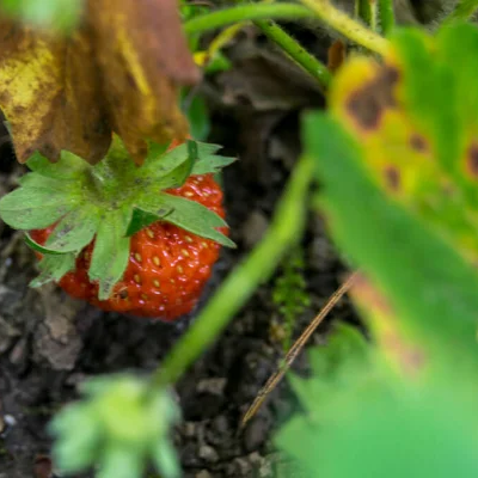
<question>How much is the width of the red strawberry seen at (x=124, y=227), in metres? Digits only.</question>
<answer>0.024</answer>
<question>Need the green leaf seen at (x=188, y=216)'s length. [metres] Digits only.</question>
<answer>0.015</answer>
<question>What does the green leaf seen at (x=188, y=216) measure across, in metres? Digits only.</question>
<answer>0.004</answer>
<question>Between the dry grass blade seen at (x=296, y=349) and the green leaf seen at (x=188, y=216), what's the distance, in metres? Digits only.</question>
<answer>0.026</answer>
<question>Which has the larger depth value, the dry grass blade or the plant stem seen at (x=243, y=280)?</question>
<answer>dry grass blade</answer>
